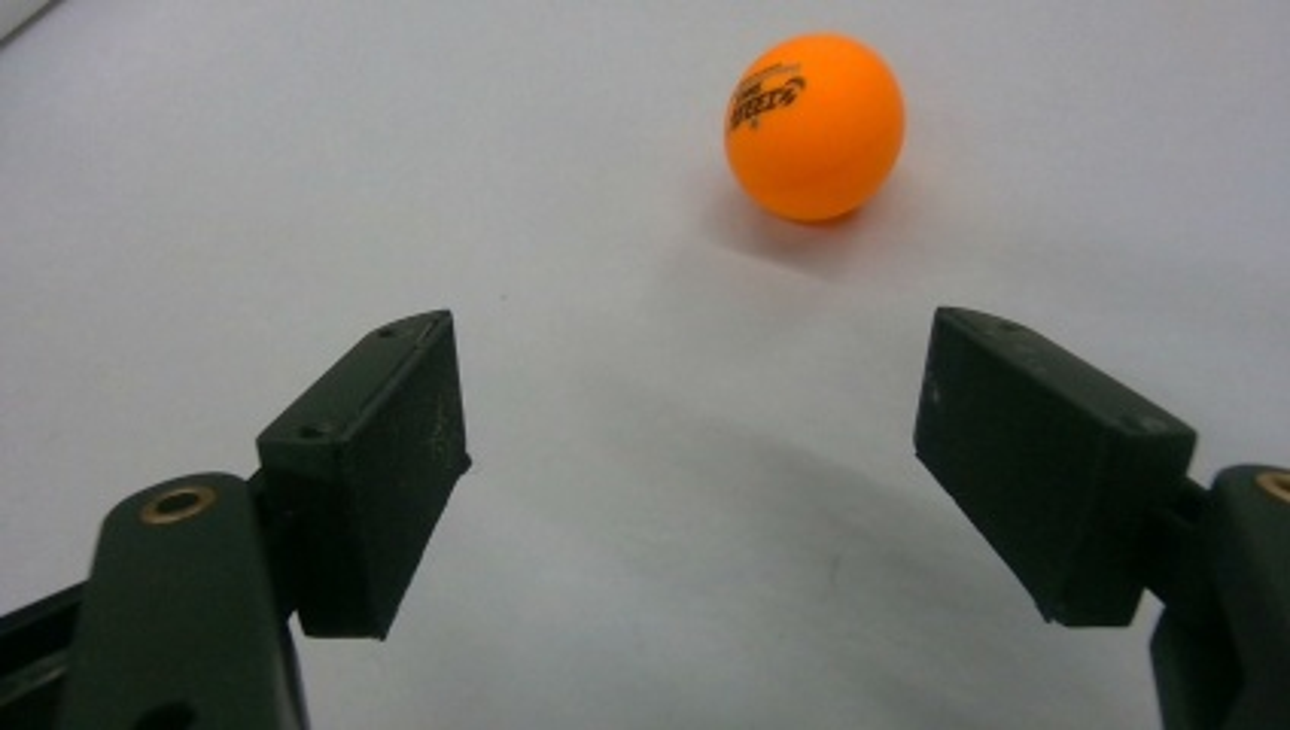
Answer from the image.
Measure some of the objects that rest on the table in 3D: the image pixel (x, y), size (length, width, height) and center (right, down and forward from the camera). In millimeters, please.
1. orange ping pong ball: [813, 126], [36, 26, 39], [37, -47, 147] mm

